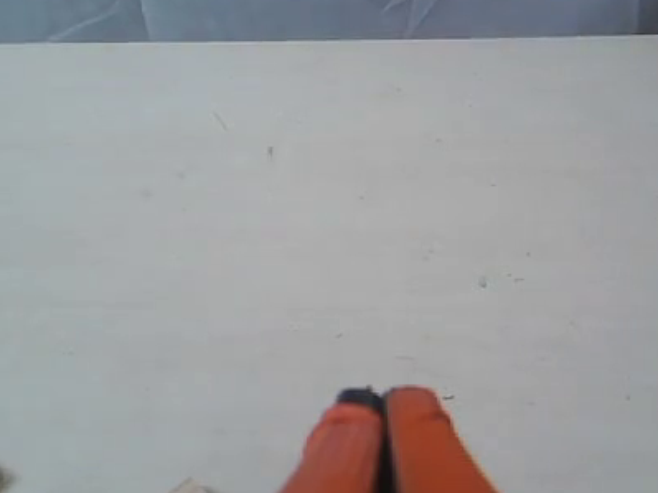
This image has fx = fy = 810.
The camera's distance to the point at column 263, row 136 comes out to 21.5 in.
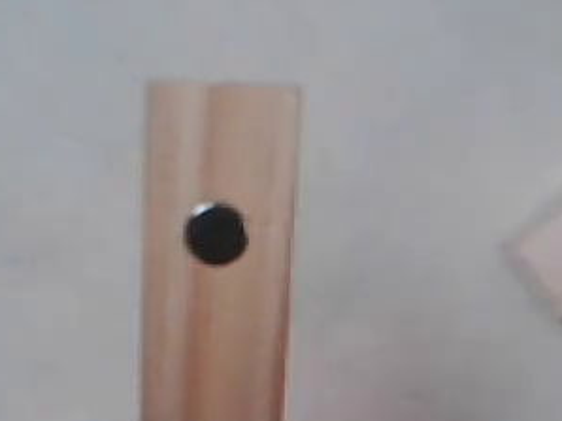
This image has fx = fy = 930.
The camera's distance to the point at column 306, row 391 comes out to 7.2 in.
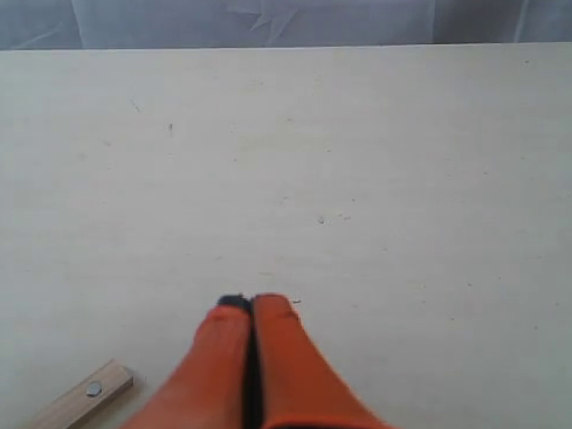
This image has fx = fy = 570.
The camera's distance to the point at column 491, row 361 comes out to 12.8 in.
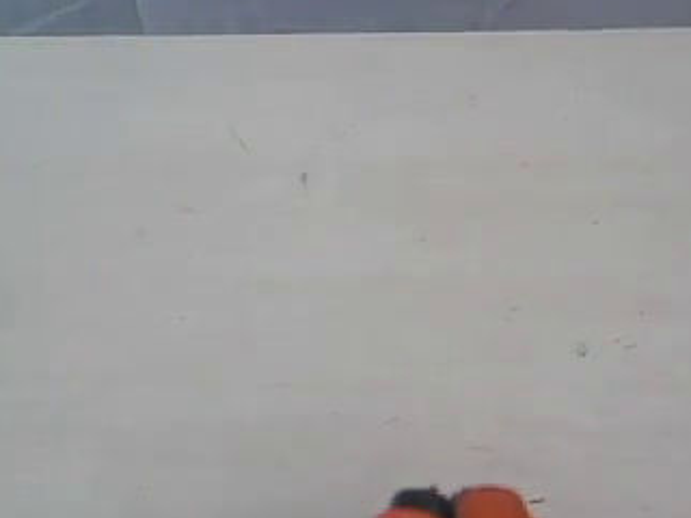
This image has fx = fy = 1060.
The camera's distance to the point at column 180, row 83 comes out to 24.9 in.
